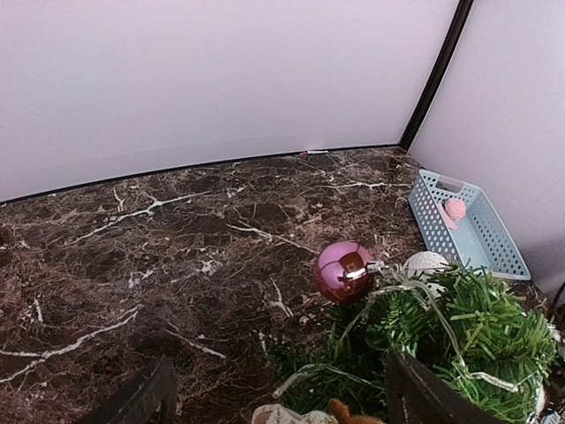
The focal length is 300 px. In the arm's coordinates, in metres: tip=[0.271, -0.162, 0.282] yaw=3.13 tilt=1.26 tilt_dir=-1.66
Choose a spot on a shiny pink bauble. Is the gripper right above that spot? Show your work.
Shiny pink bauble: pixel (342, 278)
Where the gripper would land: below the image
Gap right in the image ≈ 0.058 m
Gap up in the image ≈ 0.089 m
Image right, in the arm's axes = (cos(yaw), sin(yaw)) = (cos(3.13), sin(3.13)) = (-1.000, 0.012)
Image up, in the arm's axes = (-sin(yaw), cos(yaw)) = (-0.012, -1.000)
Move = gap right * image right + gap up * image up = 0.058 * (-1.000, 0.012) + 0.089 * (-0.012, -1.000) = (-0.059, -0.088) m
New position = tip + move = (0.271, -0.162) + (-0.059, -0.088) = (0.212, -0.250) m
Distance to move = sqrt((-0.059)^2 + (-0.088)^2) = 0.106 m
Lined up (within 0.02 m)? 0.106 >= 0.02, so no
